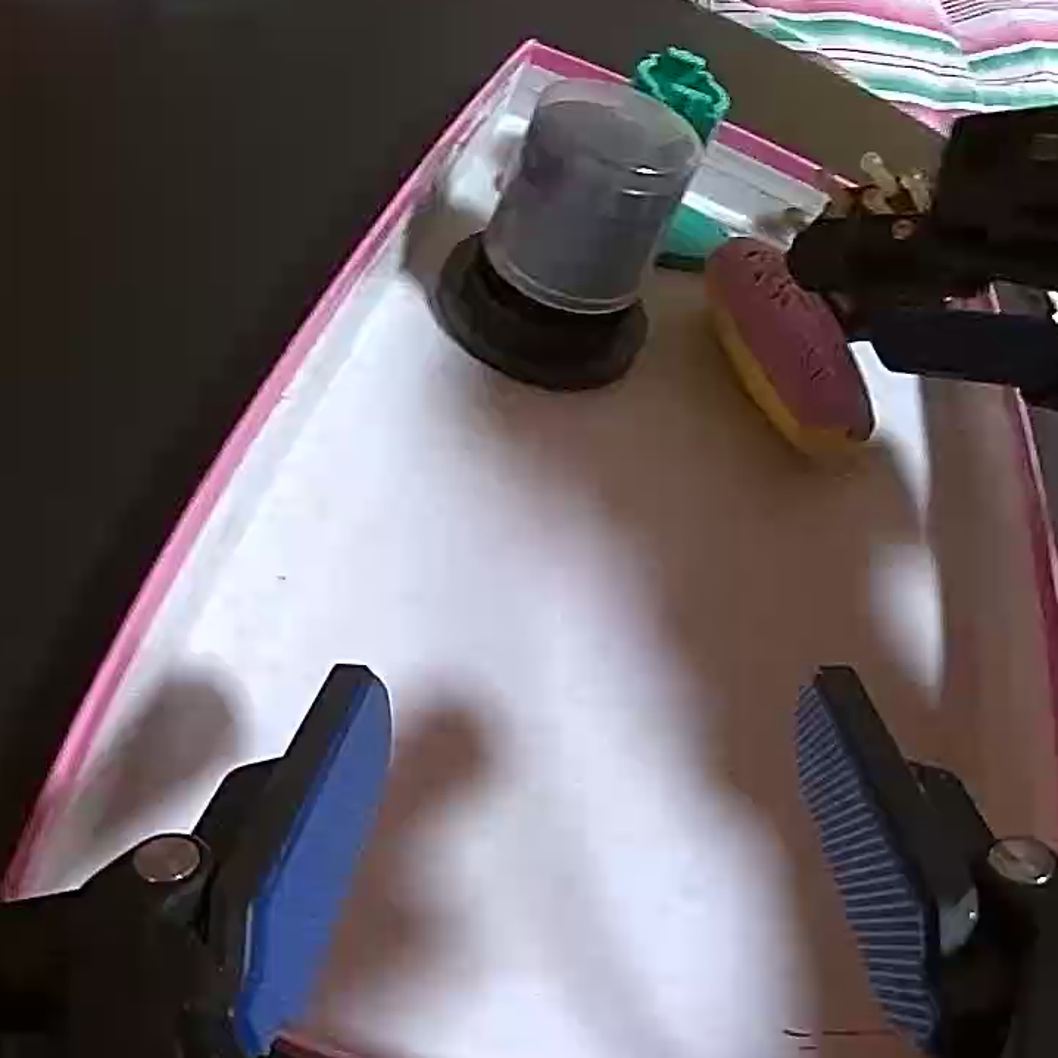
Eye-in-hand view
Query: Which way should the gripper drift, right or left, to steer clear of the purple oval block located at (789, 358)? Return JSON.
Result: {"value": "left"}
Query: Should the operator aim the camera further left or right to push the pink-rimmed box located at (262, 446) out of the frame sooner? Return JSON.
Result: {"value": "right"}
